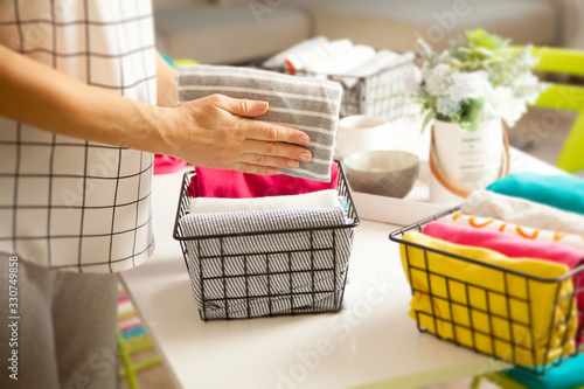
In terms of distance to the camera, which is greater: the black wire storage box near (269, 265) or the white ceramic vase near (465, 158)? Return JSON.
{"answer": "white ceramic vase"}
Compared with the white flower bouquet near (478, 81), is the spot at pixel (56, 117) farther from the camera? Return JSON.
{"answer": false}
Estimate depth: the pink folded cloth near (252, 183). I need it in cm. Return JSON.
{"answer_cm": 142}
